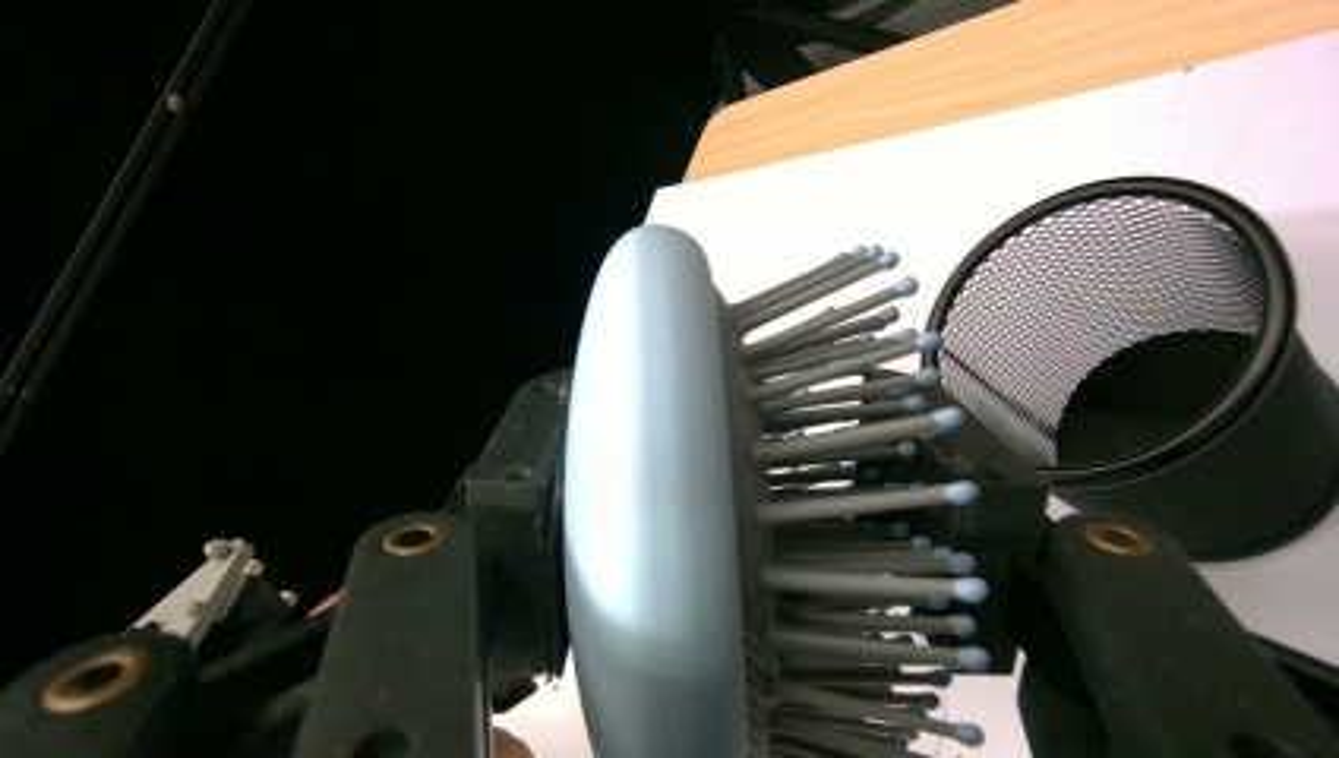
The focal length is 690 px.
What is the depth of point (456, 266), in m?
1.191
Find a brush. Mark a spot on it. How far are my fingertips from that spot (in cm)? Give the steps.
Where the fingertips would meet: pixel (722, 418), depth: about 11.2 cm
Brush: pixel (775, 620), depth: about 7.7 cm
Forward = object depth - fingertip depth = 7.7 - 11.2 = -3.5 cm
Right of the fingertips: about 0.3 cm
Down from the fingertips: about 2.1 cm
Distance = sqrt(forward^2 + right^2 + down^2) = sqrt((-3.5)^2 + 0.3^2 + 2.1^2) = 4.1 cm
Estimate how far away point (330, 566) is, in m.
1.094
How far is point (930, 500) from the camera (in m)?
0.073
